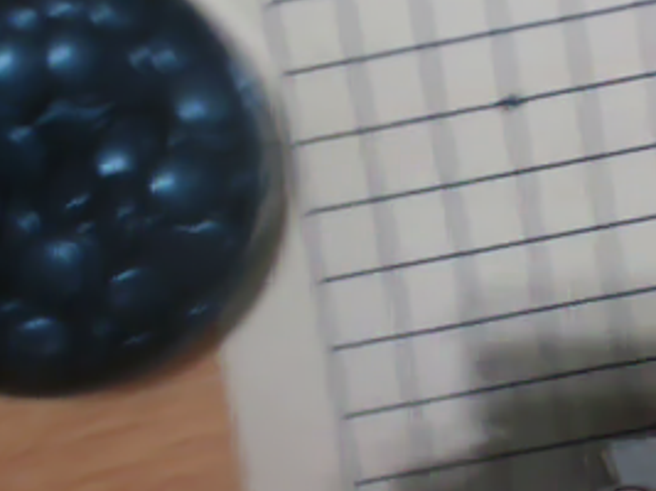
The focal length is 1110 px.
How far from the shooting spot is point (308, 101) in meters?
0.362

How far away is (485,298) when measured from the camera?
1.182 ft

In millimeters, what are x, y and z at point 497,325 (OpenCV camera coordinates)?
(55, 26, 360)

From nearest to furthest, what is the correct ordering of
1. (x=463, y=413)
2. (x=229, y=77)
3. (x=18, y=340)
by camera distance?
(x=229, y=77) → (x=18, y=340) → (x=463, y=413)

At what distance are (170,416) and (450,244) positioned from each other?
4.28 inches

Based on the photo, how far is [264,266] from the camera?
370 mm

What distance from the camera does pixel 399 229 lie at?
36.2 cm

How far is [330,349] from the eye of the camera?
37.0 cm

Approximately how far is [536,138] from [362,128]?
0.057m

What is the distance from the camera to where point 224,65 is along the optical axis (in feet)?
1.053

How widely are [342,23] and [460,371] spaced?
120 mm

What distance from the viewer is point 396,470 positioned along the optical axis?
37.0 cm

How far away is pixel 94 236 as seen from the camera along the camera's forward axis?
1.114 feet

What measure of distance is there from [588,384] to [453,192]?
0.077 meters

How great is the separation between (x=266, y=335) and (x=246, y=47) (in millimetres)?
94

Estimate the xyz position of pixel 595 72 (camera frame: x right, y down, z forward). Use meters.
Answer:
(0.085, -0.056, 0.347)

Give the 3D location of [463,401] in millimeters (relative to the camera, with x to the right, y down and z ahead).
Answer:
(44, 51, 365)

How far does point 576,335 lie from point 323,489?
98 mm

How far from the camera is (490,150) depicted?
0.355m

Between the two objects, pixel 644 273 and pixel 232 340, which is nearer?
pixel 644 273

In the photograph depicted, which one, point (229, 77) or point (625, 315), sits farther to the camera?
point (625, 315)

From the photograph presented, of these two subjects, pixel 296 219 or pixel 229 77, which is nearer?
pixel 229 77

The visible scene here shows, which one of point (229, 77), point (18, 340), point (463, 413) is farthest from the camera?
point (463, 413)
